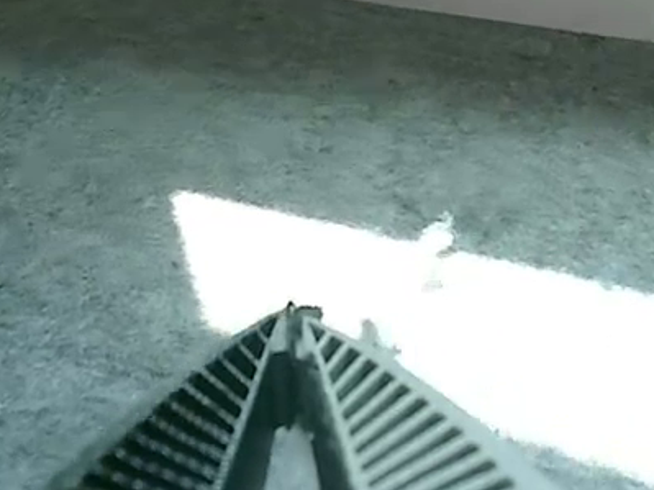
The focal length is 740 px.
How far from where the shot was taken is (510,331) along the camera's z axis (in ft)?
0.848

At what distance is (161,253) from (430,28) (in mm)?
227

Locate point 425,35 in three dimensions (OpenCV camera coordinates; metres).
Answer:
(0.057, -0.121, 0.422)

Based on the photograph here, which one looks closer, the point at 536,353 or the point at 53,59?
the point at 536,353

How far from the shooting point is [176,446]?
0.094 m

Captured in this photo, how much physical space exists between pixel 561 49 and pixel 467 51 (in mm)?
52

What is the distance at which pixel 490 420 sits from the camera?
232 mm

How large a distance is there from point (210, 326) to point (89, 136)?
0.140m

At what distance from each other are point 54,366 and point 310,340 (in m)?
0.165

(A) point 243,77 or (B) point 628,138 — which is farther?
(A) point 243,77

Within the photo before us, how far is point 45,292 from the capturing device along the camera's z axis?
27.8cm

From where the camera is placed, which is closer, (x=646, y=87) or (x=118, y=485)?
(x=118, y=485)

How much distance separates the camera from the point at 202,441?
0.314 ft

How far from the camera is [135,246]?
0.295m

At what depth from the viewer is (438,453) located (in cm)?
8.9

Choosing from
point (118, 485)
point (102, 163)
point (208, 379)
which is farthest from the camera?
point (102, 163)

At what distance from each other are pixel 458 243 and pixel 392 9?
0.212 metres

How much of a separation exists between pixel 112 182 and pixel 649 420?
230mm

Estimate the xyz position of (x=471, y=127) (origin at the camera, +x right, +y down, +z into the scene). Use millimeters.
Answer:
(69, -57, 352)

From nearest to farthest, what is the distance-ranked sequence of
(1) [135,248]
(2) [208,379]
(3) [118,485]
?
(3) [118,485]
(2) [208,379]
(1) [135,248]

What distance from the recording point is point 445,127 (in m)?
0.352

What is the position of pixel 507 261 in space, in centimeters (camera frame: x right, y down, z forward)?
(6.9, 0.6, 28.4)

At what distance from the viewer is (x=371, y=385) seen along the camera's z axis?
10.2 cm
